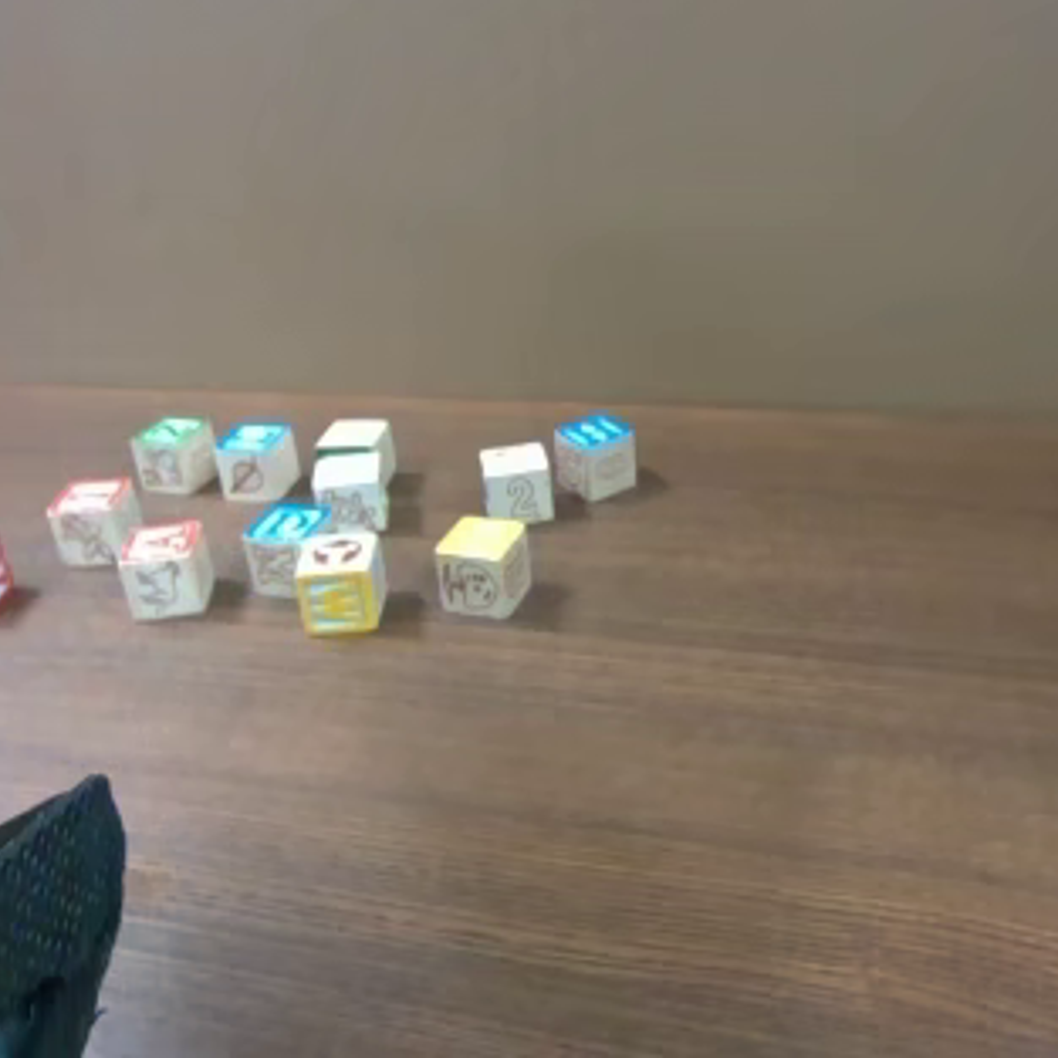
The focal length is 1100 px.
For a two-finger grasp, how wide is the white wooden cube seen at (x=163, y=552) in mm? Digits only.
36

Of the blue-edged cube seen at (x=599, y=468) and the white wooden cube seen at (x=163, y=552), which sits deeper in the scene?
blue-edged cube

